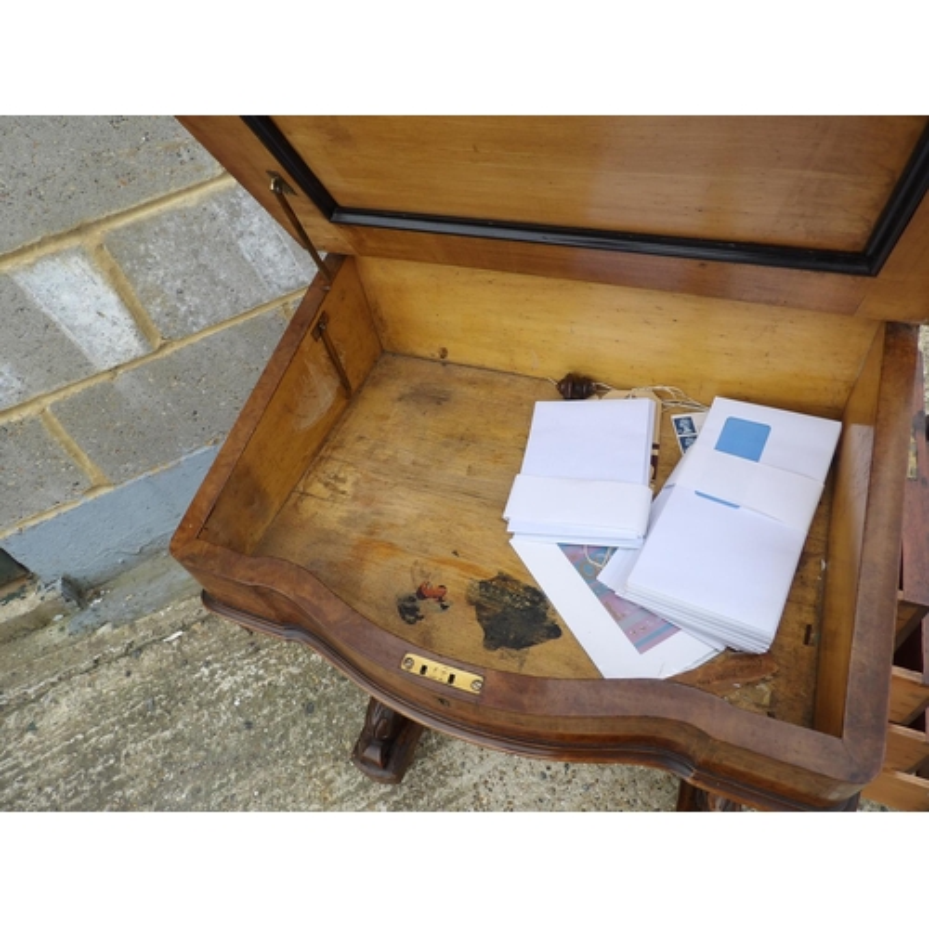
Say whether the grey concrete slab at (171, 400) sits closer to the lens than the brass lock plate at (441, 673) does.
no

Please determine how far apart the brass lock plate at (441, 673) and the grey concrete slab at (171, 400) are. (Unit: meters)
It's about 0.656 meters.

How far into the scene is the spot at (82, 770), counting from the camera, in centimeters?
116.3 centimeters from the camera.

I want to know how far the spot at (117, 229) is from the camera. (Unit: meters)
The camera is 1.007 meters from the spot at (117, 229).

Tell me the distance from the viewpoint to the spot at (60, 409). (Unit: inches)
Roughly 43.8 inches from the viewpoint.

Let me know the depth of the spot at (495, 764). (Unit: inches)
It's 42.6 inches away.

